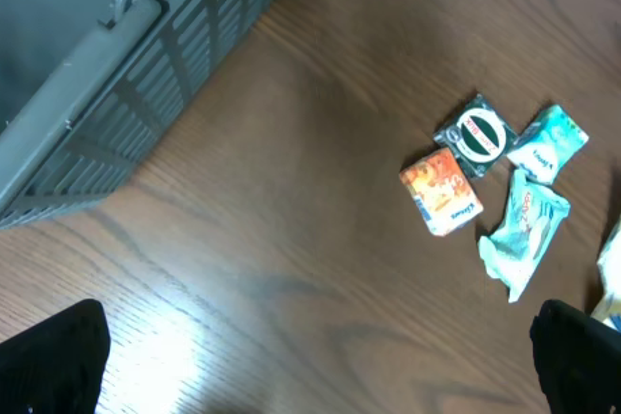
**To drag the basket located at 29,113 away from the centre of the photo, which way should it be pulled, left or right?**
Left

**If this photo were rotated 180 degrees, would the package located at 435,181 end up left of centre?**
Yes

